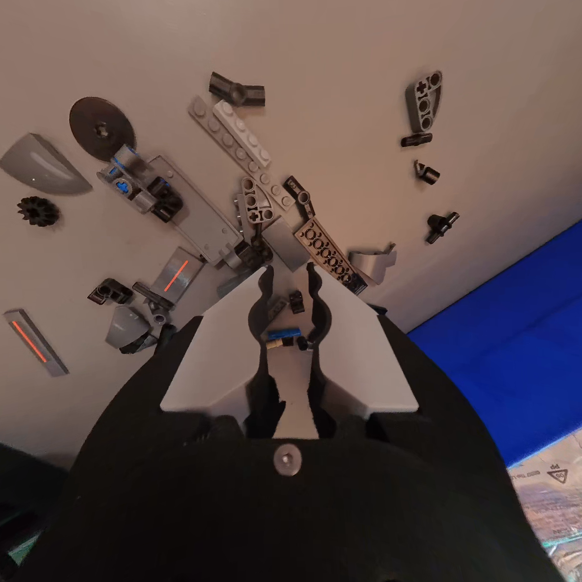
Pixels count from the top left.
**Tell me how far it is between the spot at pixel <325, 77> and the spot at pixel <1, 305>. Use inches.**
8.1

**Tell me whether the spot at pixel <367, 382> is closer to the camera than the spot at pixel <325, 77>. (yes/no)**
Yes.

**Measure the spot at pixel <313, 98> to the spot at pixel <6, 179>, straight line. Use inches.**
5.8

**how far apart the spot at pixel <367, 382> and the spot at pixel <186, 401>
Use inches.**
1.9

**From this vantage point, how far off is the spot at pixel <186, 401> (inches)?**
2.5

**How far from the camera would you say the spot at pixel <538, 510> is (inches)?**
5.0

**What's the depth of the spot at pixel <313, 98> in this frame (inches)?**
4.8

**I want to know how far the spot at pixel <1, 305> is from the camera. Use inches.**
5.2

